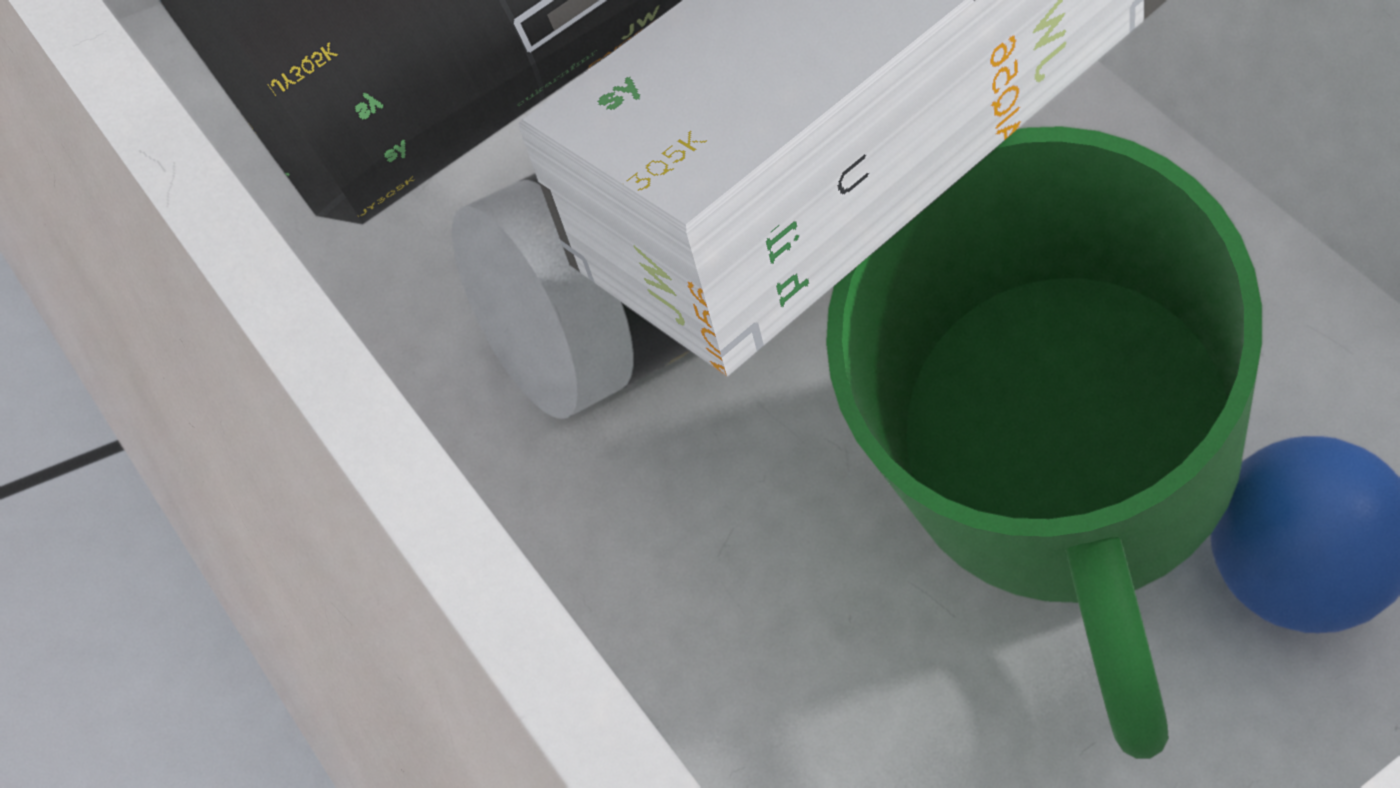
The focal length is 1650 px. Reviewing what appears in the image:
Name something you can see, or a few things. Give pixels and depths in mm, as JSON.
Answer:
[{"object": "mug", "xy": [1060, 381], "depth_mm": 367}]

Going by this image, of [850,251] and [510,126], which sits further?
[510,126]

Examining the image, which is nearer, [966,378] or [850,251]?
[850,251]

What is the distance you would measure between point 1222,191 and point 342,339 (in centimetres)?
32.2

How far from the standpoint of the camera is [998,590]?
372mm

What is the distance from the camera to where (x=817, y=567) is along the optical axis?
373mm

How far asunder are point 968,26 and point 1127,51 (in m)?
0.213

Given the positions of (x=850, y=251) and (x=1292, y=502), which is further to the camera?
(x=1292, y=502)

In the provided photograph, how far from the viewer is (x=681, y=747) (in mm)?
345

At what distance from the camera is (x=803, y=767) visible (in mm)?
343

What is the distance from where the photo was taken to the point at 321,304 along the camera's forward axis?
19.7 cm

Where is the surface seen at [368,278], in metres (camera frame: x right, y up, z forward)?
(-0.084, 0.029, 0.419)

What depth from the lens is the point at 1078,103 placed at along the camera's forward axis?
18.56 inches

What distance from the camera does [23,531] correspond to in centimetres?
37.3

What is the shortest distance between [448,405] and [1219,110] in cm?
22.5

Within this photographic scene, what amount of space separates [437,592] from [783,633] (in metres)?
0.197

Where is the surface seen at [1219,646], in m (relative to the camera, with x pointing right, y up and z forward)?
(0.115, -0.056, 0.366)

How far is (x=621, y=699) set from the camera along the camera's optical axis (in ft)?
0.548
